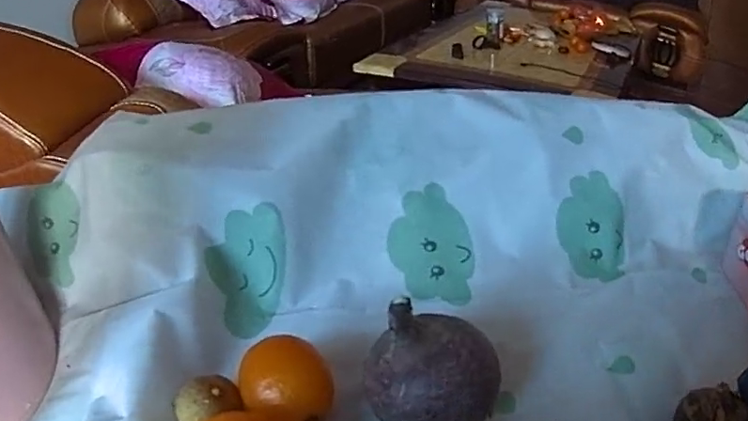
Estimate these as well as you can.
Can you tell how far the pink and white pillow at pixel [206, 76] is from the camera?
1.217 m.
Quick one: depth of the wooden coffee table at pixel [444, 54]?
1.685 m.
